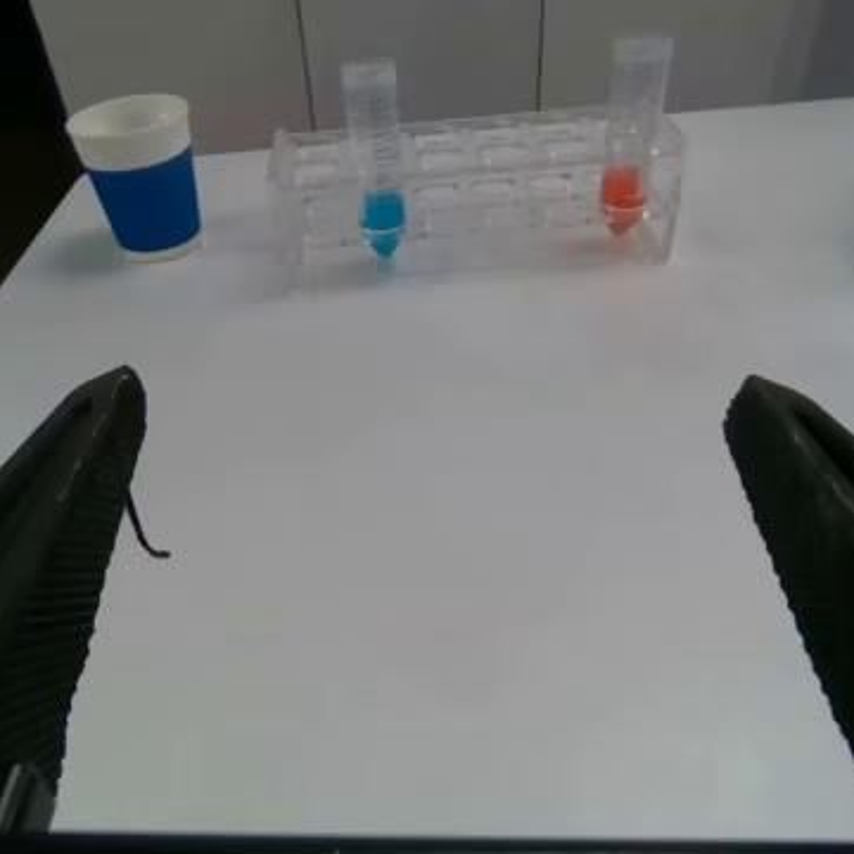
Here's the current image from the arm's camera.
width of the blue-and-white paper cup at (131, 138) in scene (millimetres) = 63
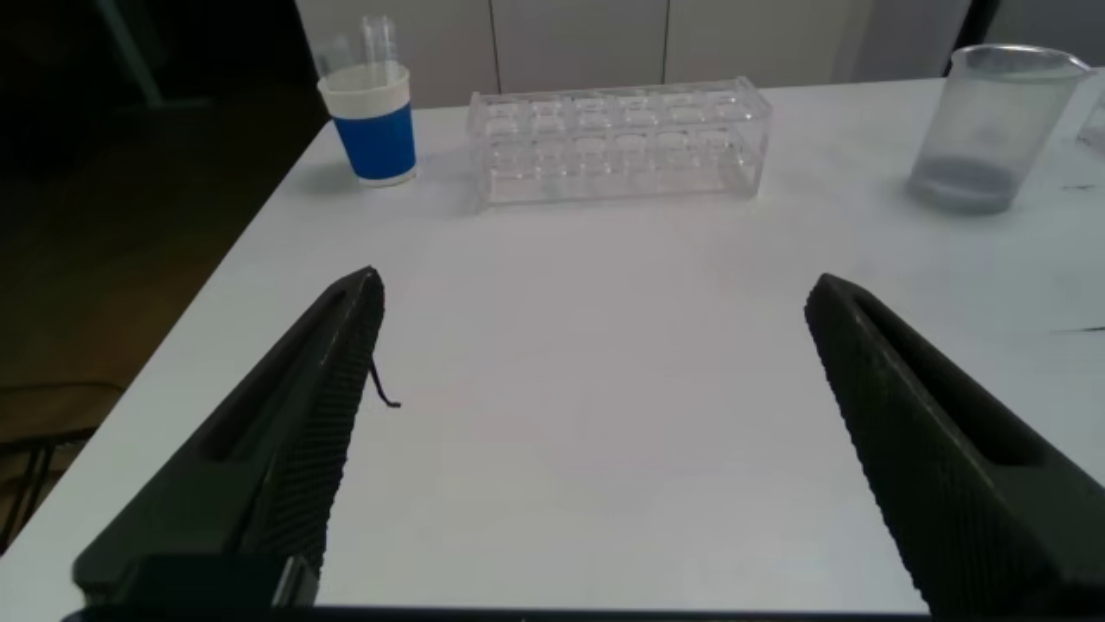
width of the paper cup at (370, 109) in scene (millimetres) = 63
